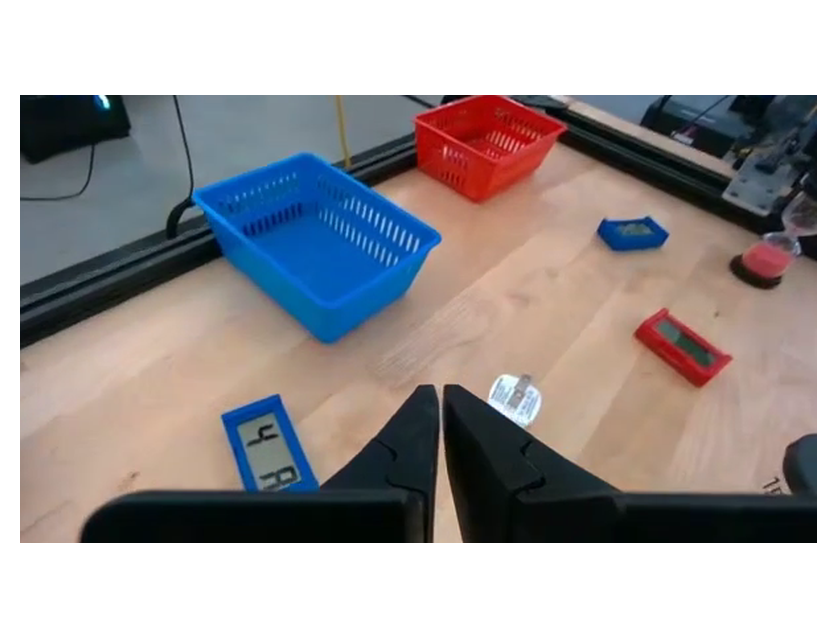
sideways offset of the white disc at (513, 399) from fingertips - Right by 6 cm.
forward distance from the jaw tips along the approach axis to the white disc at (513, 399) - 13 cm.
